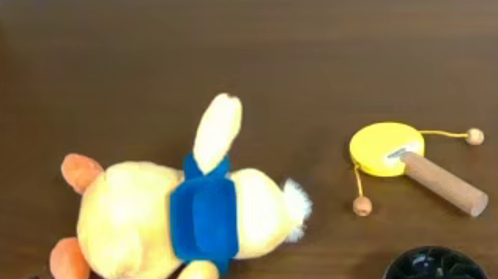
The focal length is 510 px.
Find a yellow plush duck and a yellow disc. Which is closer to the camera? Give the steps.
Yellow plush duck: at (204, 215), depth ≈ 26.2 cm
Yellow disc: at (386, 136), depth ≈ 35.0 cm
Depths: 26.2 < 35.0
Closer: yellow plush duck
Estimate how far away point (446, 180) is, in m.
0.310
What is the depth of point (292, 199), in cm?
28.7
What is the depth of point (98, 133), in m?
0.419
